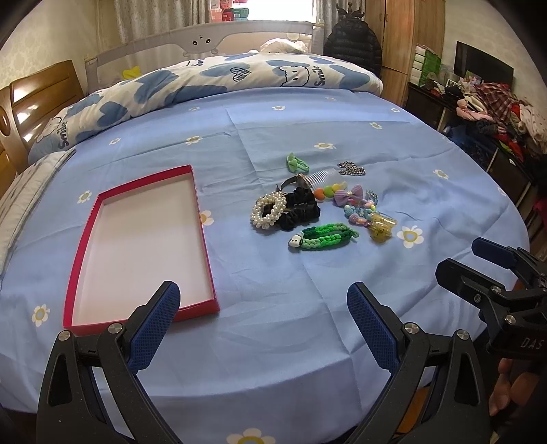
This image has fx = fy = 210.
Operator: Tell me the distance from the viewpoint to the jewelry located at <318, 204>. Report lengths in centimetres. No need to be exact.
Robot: Roughly 33 cm.
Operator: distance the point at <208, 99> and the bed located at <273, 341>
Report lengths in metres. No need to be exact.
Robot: Roughly 0.89 m.
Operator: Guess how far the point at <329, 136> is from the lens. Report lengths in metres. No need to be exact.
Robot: I'd estimate 0.51 m.
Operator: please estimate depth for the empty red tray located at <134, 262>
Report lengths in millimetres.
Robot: 255 mm or so.
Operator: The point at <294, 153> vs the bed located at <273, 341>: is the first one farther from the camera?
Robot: Yes
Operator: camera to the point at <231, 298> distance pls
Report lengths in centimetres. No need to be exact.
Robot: Depth: 22 cm.
